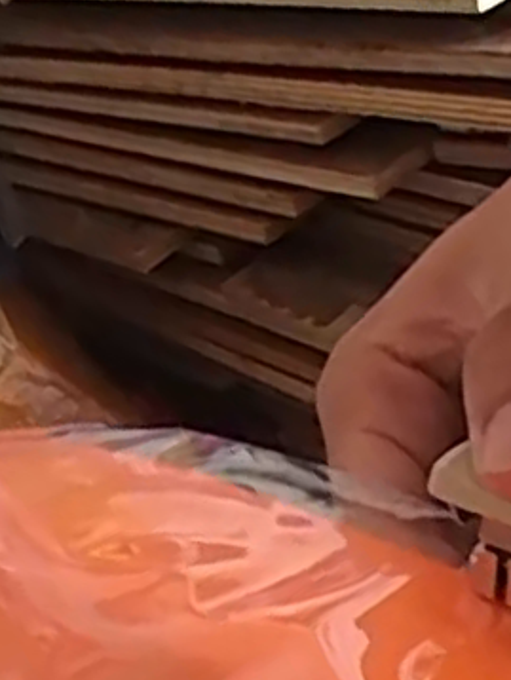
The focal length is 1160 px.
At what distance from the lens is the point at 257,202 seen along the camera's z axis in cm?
85.6

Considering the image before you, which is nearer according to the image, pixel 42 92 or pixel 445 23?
pixel 445 23

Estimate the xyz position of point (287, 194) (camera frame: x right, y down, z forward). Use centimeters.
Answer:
(2.4, -10.5, 83.7)

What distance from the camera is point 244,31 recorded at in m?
0.767

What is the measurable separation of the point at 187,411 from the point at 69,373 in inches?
6.31

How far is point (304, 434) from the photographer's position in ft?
3.677

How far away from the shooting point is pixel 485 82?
673 mm

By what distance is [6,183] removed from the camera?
3.446 ft

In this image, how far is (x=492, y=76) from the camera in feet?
2.200

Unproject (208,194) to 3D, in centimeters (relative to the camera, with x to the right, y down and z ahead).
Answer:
(-3.6, -11.1, 88.9)

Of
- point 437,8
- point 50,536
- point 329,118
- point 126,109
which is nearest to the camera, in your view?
point 50,536

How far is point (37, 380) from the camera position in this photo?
2.903ft

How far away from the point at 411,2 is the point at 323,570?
54.6cm

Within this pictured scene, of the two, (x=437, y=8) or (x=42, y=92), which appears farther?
(x=42, y=92)

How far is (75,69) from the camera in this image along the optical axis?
940 millimetres

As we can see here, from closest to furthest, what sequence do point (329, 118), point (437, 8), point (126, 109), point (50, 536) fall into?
point (50, 536) < point (437, 8) < point (329, 118) < point (126, 109)

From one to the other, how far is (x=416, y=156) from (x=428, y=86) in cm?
8.7

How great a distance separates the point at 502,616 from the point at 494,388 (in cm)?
3.6

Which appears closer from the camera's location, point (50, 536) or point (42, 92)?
point (50, 536)

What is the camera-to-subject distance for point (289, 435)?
1.117 metres

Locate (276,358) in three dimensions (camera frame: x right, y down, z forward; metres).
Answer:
(0.018, 0.015, 0.964)

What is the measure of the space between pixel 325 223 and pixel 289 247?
0.048 meters

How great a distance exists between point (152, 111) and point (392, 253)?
214mm
